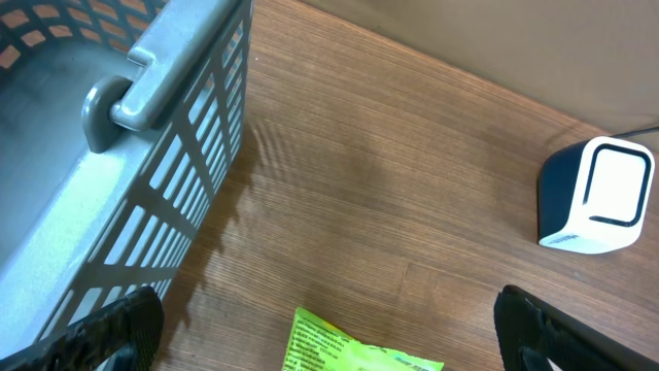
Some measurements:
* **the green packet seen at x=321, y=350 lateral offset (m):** 0.007 left
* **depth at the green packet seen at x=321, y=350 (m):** 0.311
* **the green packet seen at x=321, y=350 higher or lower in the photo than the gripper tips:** lower
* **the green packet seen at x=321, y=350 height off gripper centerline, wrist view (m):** 0.202 down
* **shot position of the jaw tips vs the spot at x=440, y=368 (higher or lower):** higher
